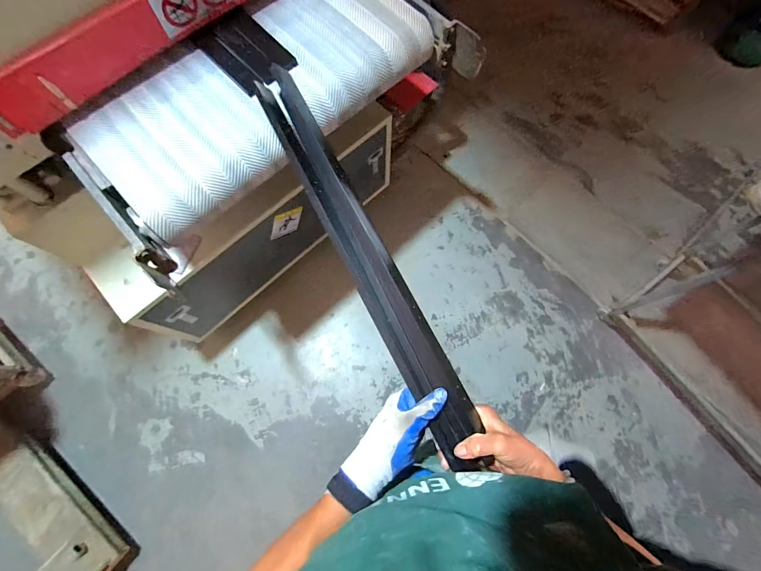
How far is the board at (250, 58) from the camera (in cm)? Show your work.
Edge pixels: (212, 22), (274, 81)
True size ≈ 18.1 cm
Apparent size = √((274 − 212)² + (81 − 22)²) = 86 px
Focal length ≈ 340 px
Distance = focal length × true size / apparent size = 340 × 18.1 / 86 = 71.6 cm
